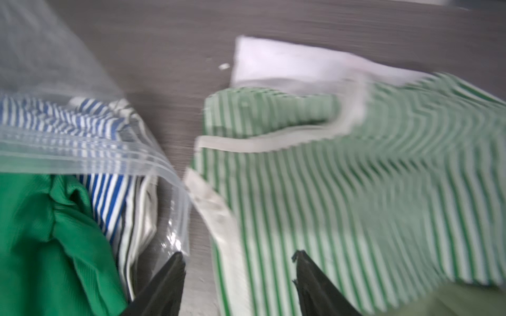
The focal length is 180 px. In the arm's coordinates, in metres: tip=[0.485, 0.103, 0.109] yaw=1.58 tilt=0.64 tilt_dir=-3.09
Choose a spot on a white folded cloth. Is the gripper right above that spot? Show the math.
White folded cloth: at (287, 65)
Where the gripper would land: (250, 236)
Error right in the picture ≈ 0.037 m
Error up in the picture ≈ 0.157 m
Picture right, in the arm's axes = (cos(yaw), sin(yaw)) = (cos(1.58), sin(1.58)) = (-0.009, 1.000)
Picture up, in the arm's axes = (-sin(yaw), cos(yaw)) = (-1.000, -0.009)
Move = error right · picture right + error up · picture up = 0.037 · (-0.009, 1.000) + 0.157 · (-1.000, -0.009) = (-0.157, 0.036) m
Target = tip + move = (0.485, 0.103) + (-0.157, 0.036) = (0.328, 0.139) m
Length of the move = √((-0.157)² + 0.036²) = 0.161 m
Lined up (within 0.02 m)? 0.161 ≥ 0.02, so no
